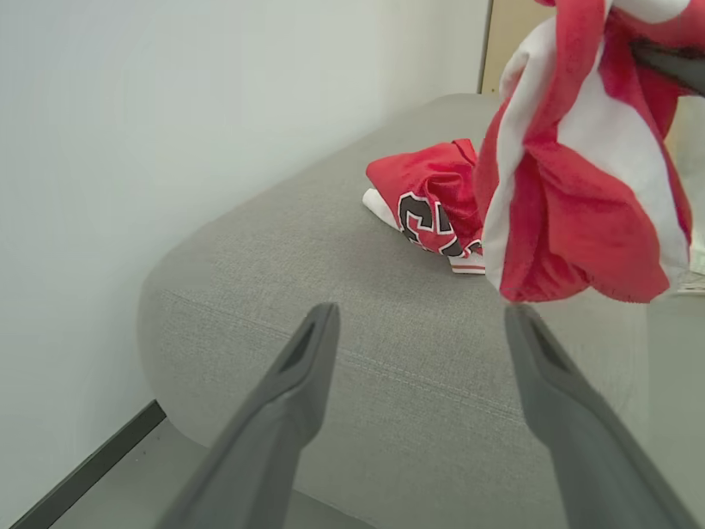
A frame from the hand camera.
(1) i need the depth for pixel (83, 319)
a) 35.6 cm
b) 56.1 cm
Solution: b
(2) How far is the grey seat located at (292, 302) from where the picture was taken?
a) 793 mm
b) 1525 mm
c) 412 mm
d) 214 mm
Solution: c
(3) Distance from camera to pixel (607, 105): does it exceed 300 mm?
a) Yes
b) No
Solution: b
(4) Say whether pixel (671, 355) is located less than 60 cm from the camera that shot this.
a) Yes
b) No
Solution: b
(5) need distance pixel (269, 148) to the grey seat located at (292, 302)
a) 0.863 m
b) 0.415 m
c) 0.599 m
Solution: b
